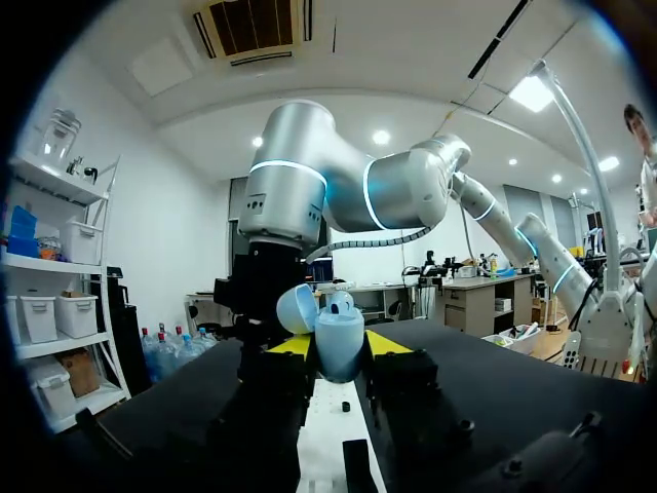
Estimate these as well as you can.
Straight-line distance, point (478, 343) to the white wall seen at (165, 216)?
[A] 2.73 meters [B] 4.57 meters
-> [A]
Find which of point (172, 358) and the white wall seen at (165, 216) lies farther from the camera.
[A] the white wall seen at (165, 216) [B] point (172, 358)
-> [A]
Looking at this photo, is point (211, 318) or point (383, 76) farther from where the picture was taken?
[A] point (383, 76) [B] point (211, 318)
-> [B]
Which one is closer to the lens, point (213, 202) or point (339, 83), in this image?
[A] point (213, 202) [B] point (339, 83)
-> [B]
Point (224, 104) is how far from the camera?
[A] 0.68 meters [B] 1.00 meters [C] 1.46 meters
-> [C]
